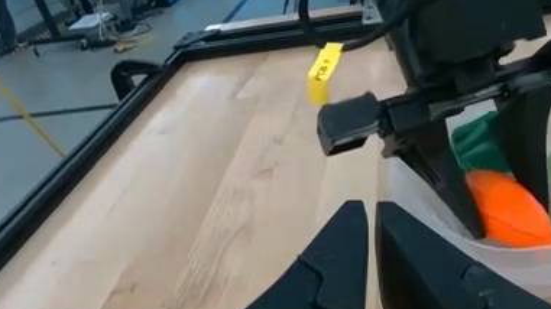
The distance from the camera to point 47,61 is 145 inches.
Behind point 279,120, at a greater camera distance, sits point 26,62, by 129 inches.
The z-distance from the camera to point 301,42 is 27 inches.
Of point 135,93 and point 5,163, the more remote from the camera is point 5,163.
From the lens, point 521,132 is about 11 inches away.
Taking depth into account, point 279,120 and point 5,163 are 89 inches apart.
